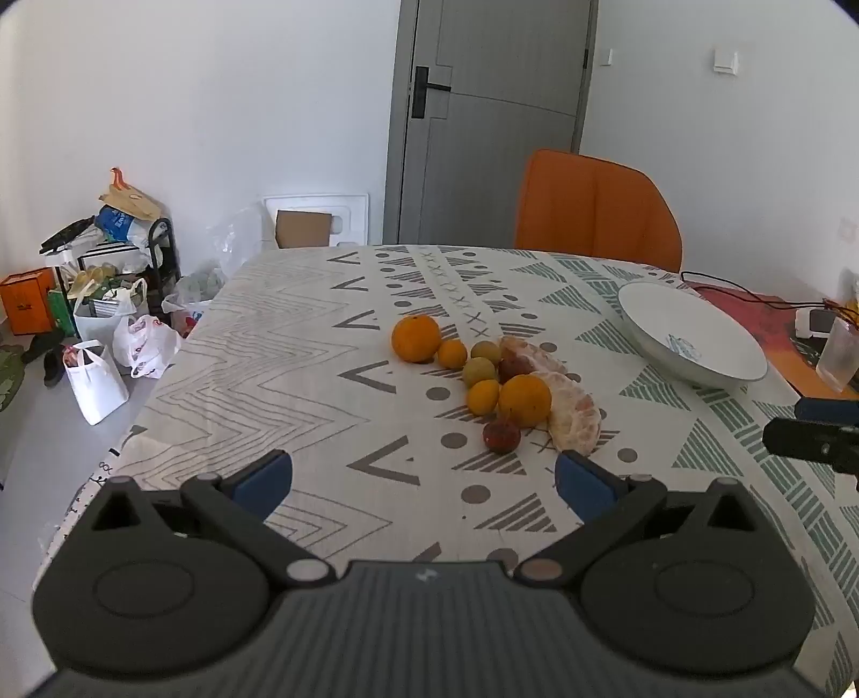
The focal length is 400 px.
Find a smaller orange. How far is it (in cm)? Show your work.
Location: (416, 337)
Opposite edges: (391, 340), (440, 337)
Span in the image = sqrt((440 - 391)^2 + (340 - 337)^2) = 49 px
Actual span: about 4.2 cm
Depth = focal length * actual span / span in the image = 400 * 4.2 / 49 = 34.3 cm
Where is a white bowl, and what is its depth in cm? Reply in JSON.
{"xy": [681, 331], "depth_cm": 43.6}
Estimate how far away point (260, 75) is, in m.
1.233
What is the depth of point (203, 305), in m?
1.416
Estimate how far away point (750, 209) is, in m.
0.792
